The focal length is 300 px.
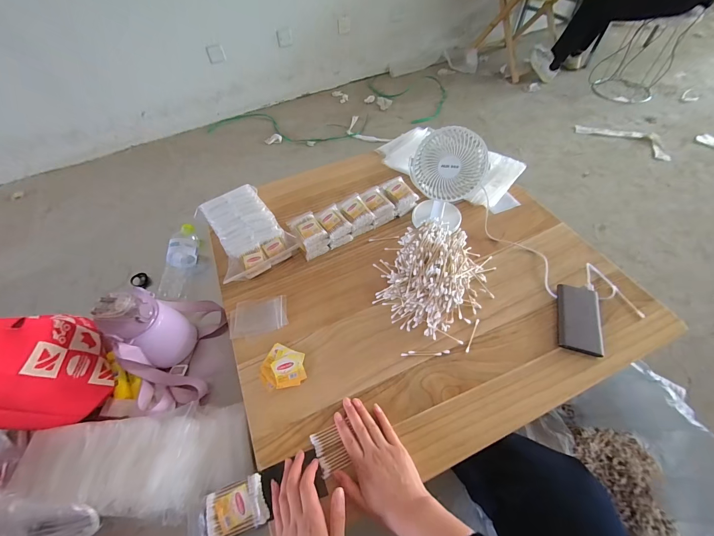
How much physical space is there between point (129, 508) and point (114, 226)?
5.159ft

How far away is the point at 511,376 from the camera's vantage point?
1.673ft

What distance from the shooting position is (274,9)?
183.8 centimetres

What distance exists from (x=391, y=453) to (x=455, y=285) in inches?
11.43

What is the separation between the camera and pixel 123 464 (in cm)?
46.2

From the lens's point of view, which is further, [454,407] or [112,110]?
[112,110]

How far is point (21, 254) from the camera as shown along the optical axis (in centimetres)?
137.5

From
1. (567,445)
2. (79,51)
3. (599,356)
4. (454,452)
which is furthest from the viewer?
(79,51)

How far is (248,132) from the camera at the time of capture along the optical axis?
6.440 ft

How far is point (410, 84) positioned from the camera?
2292 millimetres

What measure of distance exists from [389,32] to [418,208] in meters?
2.15

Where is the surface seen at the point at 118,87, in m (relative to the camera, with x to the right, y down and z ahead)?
(-1.400, -1.061, 1.778)

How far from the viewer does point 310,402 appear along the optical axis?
20.12 inches

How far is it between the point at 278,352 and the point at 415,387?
0.822 feet

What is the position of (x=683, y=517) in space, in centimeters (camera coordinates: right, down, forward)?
(79.1, 60.4, 73.3)

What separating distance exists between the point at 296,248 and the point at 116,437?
0.45m

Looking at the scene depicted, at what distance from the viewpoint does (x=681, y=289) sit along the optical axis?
3.957 ft

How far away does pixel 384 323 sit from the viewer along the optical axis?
58.0 cm

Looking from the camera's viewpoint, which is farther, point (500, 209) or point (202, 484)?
point (500, 209)

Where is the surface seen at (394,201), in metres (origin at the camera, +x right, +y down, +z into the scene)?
(0.089, -0.160, 0.727)

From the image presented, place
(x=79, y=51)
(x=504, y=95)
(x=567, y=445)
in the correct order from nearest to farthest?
(x=567, y=445)
(x=79, y=51)
(x=504, y=95)

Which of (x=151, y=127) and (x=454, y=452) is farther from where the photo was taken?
(x=151, y=127)

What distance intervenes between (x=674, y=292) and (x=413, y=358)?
1353 millimetres
